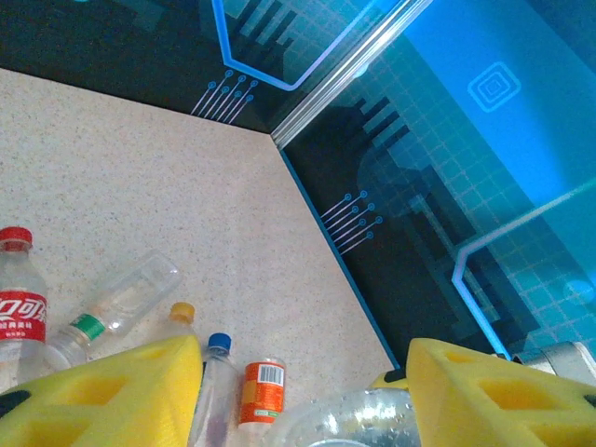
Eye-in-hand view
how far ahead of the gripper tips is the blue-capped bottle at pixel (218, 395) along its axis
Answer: 8.5 in
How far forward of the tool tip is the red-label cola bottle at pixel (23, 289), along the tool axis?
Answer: 7.9 in
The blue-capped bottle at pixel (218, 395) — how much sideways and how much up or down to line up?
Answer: 3.9 in to the left; 11.9 in down
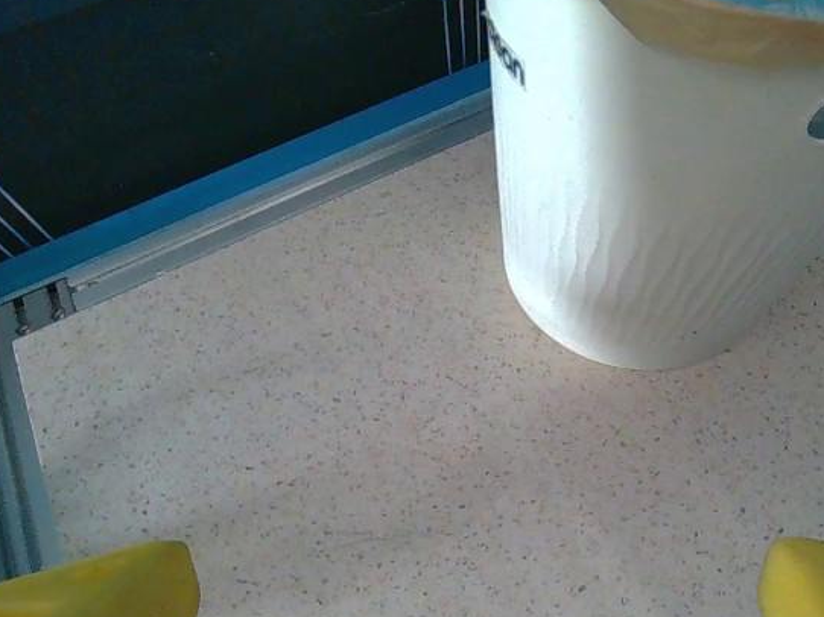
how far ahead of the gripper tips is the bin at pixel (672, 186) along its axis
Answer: 8.2 in
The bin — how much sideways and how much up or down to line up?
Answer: 3.6 in to the right; 0.7 in up
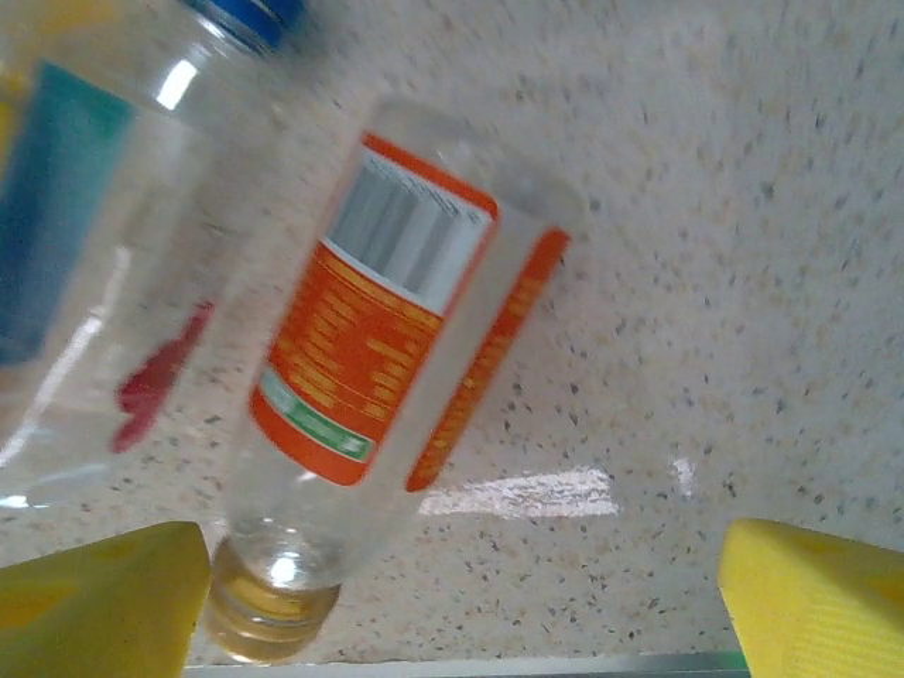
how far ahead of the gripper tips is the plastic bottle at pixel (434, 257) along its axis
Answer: 1.7 in
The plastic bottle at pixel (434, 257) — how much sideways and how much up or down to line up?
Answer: 0.2 in to the left; 1.5 in up
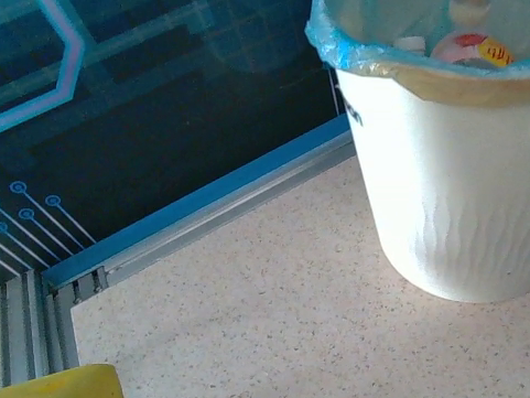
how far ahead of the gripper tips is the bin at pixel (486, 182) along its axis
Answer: 8.4 in
